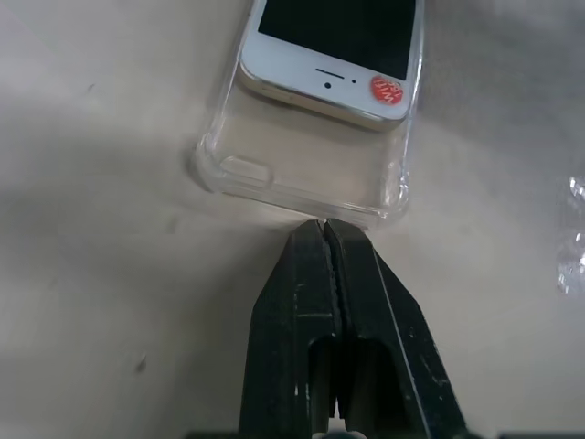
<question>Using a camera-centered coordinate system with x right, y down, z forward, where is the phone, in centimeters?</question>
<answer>(1.4, -5.0, 11.1)</answer>
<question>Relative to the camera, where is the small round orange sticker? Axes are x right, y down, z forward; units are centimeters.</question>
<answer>(3.0, -4.0, 11.2)</answer>
